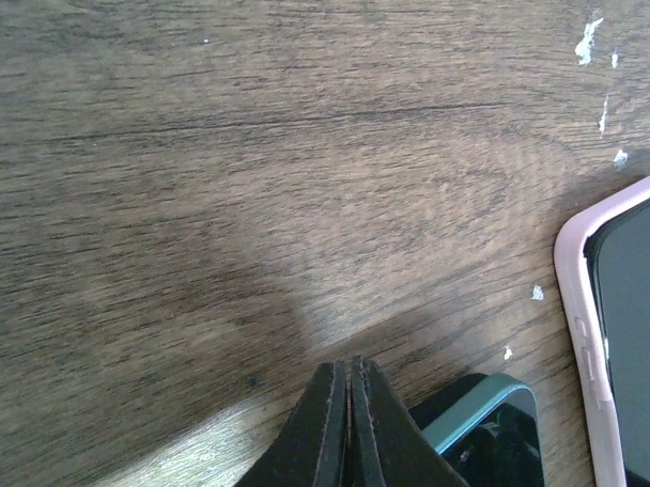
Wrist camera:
Would the phone at (x=618, y=252) survive a crop that discards the left half of the image?
yes
In the camera's view, would moving the gripper a little to the right bring it sideways nearer to the phone at (x=618, y=252)?
yes
